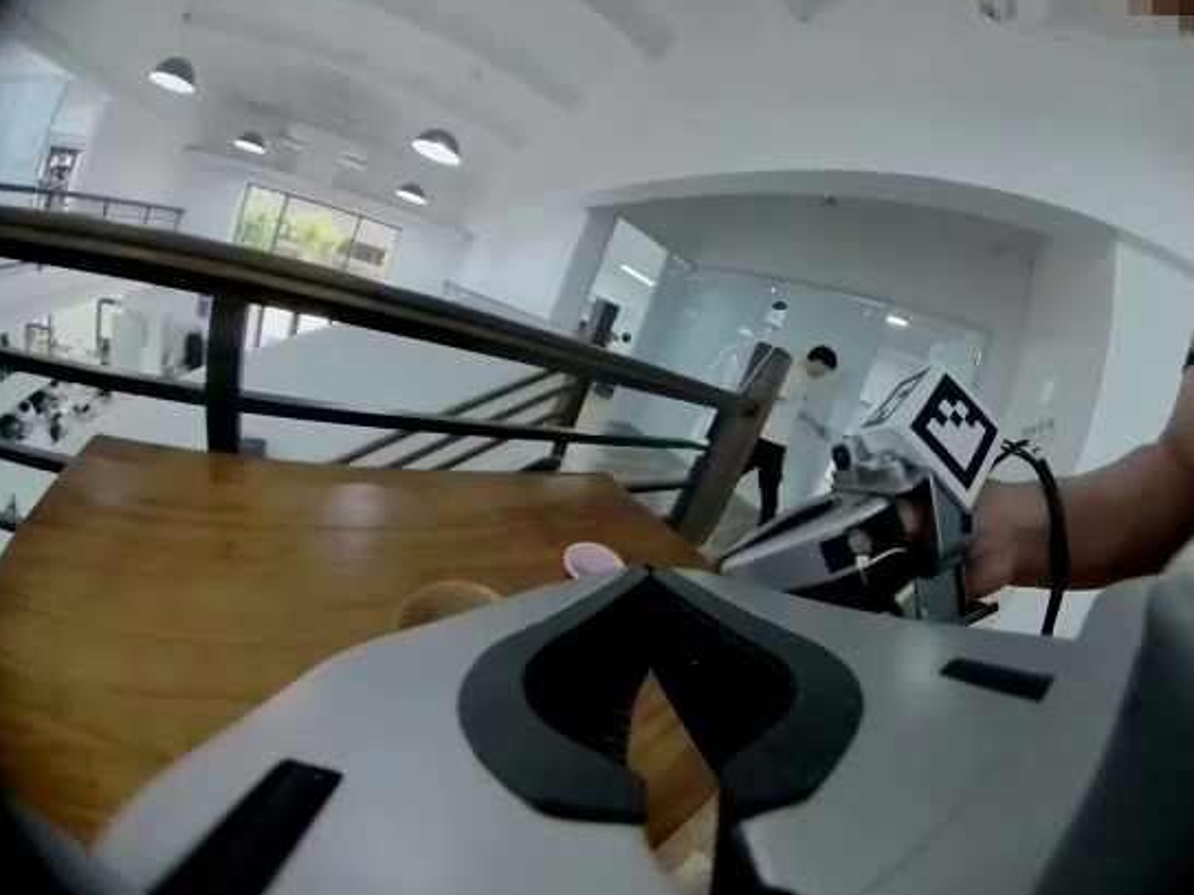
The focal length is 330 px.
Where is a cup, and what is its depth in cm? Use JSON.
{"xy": [594, 557], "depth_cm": 38.8}
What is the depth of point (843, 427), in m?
2.812
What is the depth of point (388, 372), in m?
1.592
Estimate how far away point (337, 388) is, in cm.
140.2
